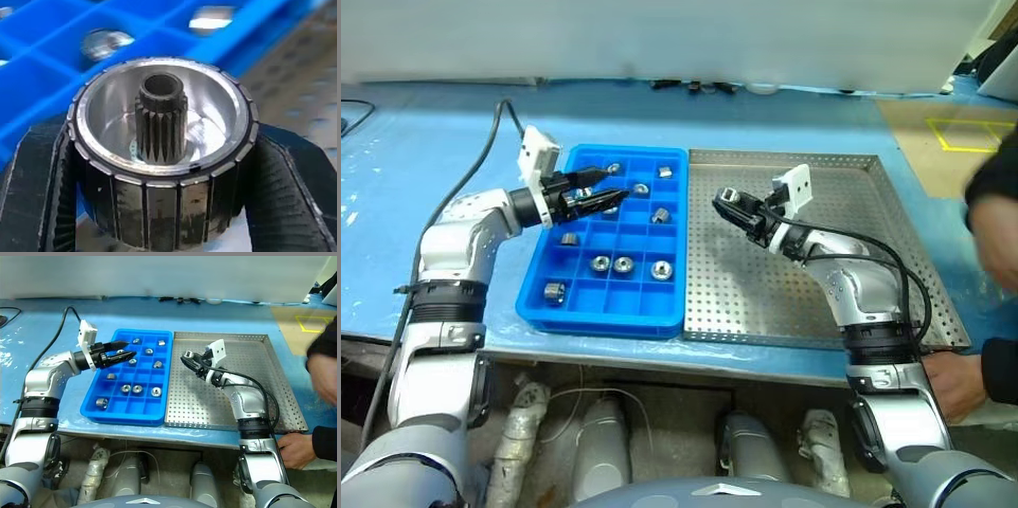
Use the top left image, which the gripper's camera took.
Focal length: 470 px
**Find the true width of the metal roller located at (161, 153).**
roughly 2.9 cm

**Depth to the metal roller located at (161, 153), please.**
8.2 cm from the camera.

